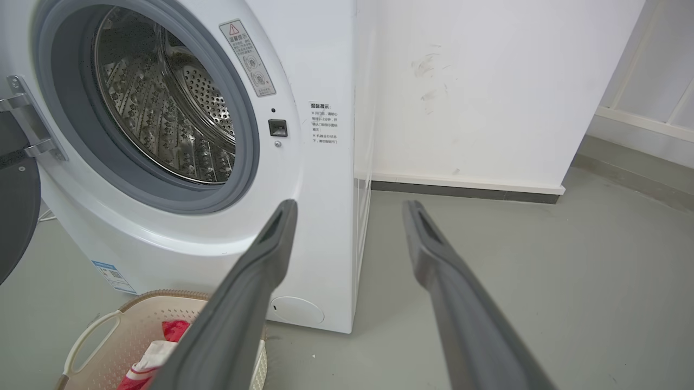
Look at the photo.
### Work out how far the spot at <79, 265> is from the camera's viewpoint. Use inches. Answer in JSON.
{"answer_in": 29.9}

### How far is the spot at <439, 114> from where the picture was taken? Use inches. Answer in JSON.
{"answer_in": 34.0}

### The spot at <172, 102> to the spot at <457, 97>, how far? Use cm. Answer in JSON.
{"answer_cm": 82.1}

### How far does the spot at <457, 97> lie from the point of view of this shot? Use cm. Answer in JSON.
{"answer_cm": 82.5}

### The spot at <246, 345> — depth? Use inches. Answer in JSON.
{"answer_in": 2.5}

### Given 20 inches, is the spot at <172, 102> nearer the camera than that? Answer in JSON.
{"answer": false}

